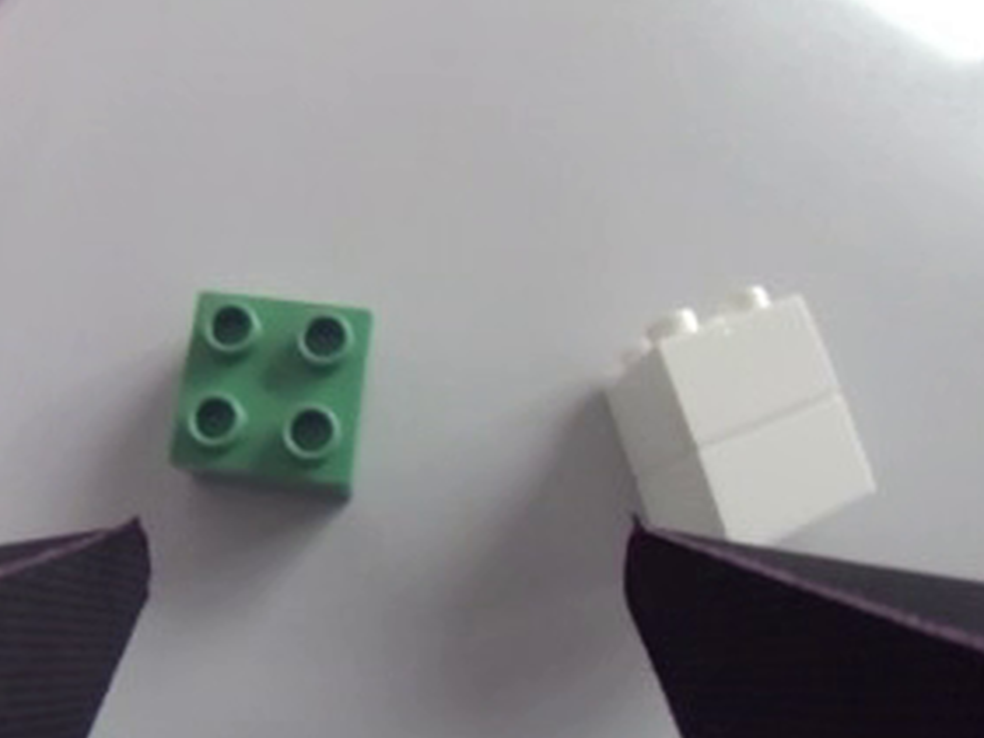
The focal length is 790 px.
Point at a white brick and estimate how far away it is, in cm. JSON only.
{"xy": [740, 424], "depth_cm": 12.1}
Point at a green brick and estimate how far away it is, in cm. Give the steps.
Location: (271, 396)
Edges: (259, 485), (283, 301)
Apparent size = √((283 − 259)² + (485 − 301)²) = 186 px
True size ≈ 3.2 cm
Distance = focal length × true size ÷ apparent size = 790 × 3.2 ÷ 186 = 13.6 cm
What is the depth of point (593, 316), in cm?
15.9
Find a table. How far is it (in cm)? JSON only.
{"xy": [453, 85], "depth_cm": 17.4}
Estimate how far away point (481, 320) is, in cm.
15.8
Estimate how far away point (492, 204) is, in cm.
16.5
